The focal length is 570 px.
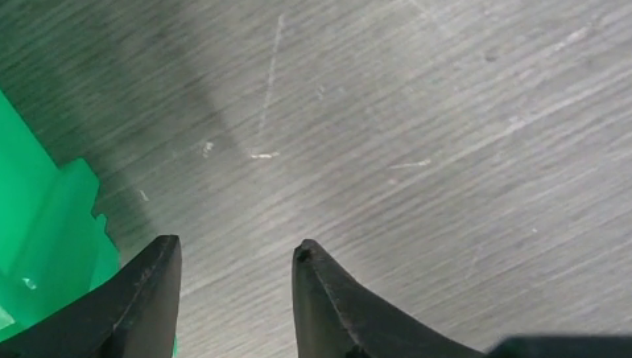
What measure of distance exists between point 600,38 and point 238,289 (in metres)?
0.139

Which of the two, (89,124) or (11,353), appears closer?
(11,353)

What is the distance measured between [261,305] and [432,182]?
0.072 metres

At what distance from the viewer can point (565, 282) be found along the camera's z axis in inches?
8.75

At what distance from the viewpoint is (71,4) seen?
148mm

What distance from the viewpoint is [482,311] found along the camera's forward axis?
0.221 meters

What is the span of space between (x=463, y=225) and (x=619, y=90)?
0.207 feet

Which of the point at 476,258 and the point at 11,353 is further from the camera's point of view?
the point at 476,258

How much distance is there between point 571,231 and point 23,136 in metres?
0.183

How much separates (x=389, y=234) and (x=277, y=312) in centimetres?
4.9

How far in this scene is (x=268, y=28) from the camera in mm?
161

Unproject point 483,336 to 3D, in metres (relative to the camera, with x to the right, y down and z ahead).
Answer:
(0.063, 0.060, 0.227)

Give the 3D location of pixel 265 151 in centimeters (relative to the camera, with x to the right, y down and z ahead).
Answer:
(-1.6, -0.9, 17.7)

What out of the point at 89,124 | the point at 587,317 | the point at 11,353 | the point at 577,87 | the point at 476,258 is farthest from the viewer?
the point at 587,317

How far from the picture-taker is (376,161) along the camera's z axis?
186 mm

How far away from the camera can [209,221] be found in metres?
0.184

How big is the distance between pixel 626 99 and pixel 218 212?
0.440 feet

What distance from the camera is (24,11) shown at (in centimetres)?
14.6

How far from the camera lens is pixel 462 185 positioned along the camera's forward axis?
7.70 inches

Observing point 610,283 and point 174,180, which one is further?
point 610,283

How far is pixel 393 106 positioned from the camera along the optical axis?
17.9cm

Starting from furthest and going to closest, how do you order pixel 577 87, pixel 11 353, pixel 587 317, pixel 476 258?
pixel 587 317 → pixel 476 258 → pixel 577 87 → pixel 11 353

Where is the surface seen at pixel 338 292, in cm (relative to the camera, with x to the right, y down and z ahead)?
(0.4, 2.0, 10.4)
